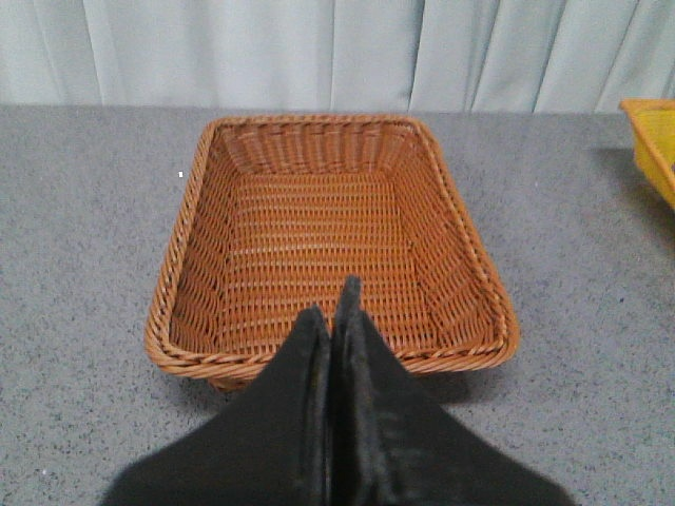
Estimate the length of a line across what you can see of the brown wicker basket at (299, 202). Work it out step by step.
True span ≈ 24.5 cm
Edges: (164, 258), (476, 234)
Span in the image = sqrt((476 - 164)^2 + (258 - 234)^2) = 313 px
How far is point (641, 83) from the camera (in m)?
0.76
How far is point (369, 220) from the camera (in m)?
0.52
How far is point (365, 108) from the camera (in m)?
0.75
